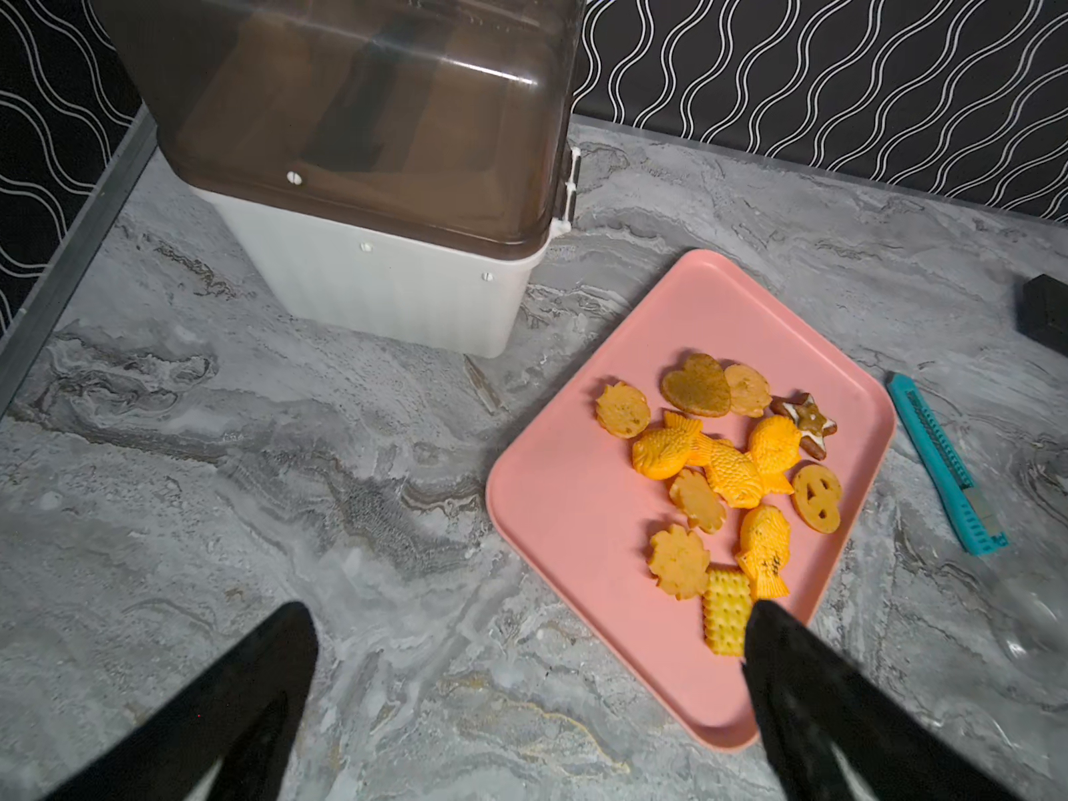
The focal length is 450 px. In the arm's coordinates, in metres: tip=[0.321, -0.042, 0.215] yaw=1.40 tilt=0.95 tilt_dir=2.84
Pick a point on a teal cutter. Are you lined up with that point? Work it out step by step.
Teal cutter: pixel (972, 515)
Spot straight below the gripper: (472, 626)
Offset right in the picture ≈ 0.383 m
Offset up in the picture ≈ 0.071 m
Picture right, in the arm's axes = (cos(yaw), sin(yaw)) = (cos(1.40), sin(1.40)) = (0.170, 0.985)
Picture up, in the arm's axes = (-sin(yaw), cos(yaw)) = (-0.985, 0.170)
Move = offset right · picture right + offset up · picture up = 0.383 · (0.170, 0.985) + 0.071 · (-0.985, 0.170) = (-0.005, 0.389) m
New position = tip + move = (0.321, -0.042) + (-0.005, 0.389) = (0.316, 0.347) m
Length of the move = √((-0.005)² + 0.389²) = 0.389 m
Lined up (within 0.02 m)? 0.389 ≥ 0.02, so no
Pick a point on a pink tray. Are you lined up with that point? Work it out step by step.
Pink tray: pixel (575, 510)
Spot straight below the gripper: (472, 626)
Offset right in the picture ≈ 0.067 m
Offset up in the picture ≈ 0.067 m
Picture right, in the arm's axes = (cos(yaw), sin(yaw)) = (cos(1.40), sin(1.40)) = (0.170, 0.985)
Picture up, in the arm's axes = (-sin(yaw), cos(yaw)) = (-0.985, 0.170)
Move = offset right · picture right + offset up · picture up = 0.067 · (0.170, 0.985) + 0.067 · (-0.985, 0.170) = (-0.055, 0.077) m
New position = tip + move = (0.321, -0.042) + (-0.055, 0.077) = (0.266, 0.035) m
Length of the move = √((-0.055)² + 0.077²) = 0.095 m
Lined up (within 0.02 m)? 0.095 ≥ 0.02, so no
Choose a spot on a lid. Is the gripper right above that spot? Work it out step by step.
Lid: pixel (384, 115)
Spot straight below the gripper: (472, 626)
Offset right in the picture ≈ -0.055 m
Offset up in the picture ≈ 0.162 m
Picture right, in the arm's axes = (cos(yaw), sin(yaw)) = (cos(1.40), sin(1.40)) = (0.170, 0.985)
Picture up, in the arm's axes = (-sin(yaw), cos(yaw)) = (-0.985, 0.170)
Move = offset right · picture right + offset up · picture up = -0.055 · (0.170, 0.985) + 0.162 · (-0.985, 0.170) = (-0.169, -0.027) m
New position = tip + move = (0.321, -0.042) + (-0.169, -0.027) = (0.152, -0.069) m
Length of the move = √((-0.169)² + (-0.027)²) = 0.171 m
Lined up (within 0.02 m)? 0.171 ≥ 0.02, so no
